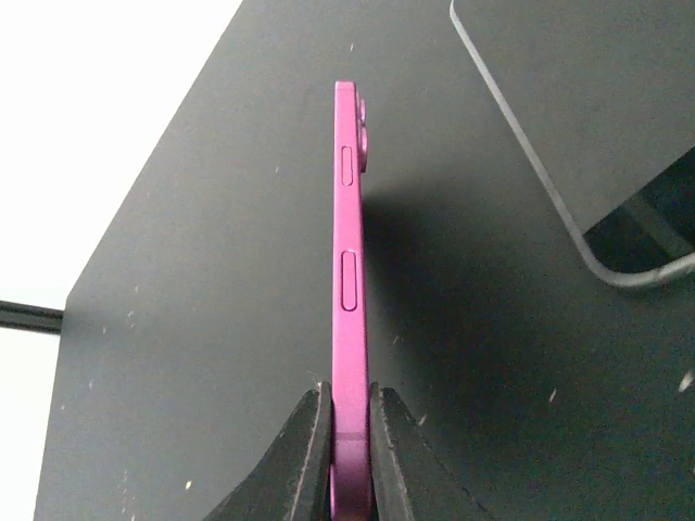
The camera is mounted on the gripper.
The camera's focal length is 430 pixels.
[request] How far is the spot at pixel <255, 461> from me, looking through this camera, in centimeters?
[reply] It's 21 centimeters away.
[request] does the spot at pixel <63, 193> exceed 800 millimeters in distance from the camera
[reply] nope
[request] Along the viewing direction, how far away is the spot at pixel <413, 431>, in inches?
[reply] The depth is 3 inches.
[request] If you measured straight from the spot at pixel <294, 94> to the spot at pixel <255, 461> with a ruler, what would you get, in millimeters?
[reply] The distance is about 225 millimeters.
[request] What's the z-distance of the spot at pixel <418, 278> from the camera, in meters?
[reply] Depth: 0.17 meters.
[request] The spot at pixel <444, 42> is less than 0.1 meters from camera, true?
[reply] nope
